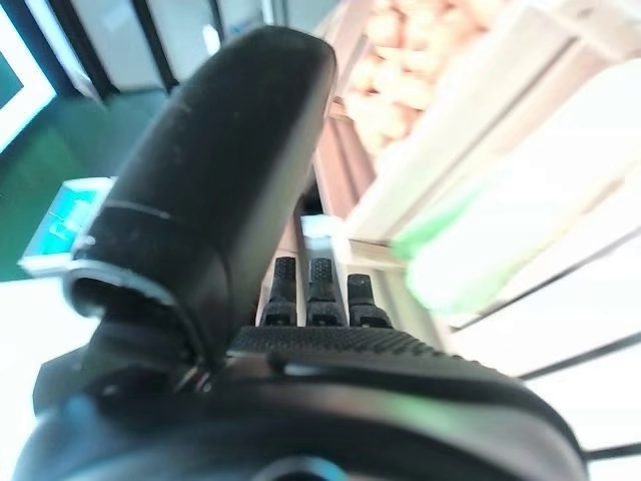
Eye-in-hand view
Please tell me the depth of the point at (388, 150) as seen from the camera. Give it in cm. No need to be exact. Leave out the unit. 48
Which one is more in the foreground, the point at (596, 441) or the point at (479, 292)? point at (596, 441)
Tell me how far it is between the point at (596, 441) and the point at (479, 292). Give it in cm. No need to be exact. Leave out the unit. 16
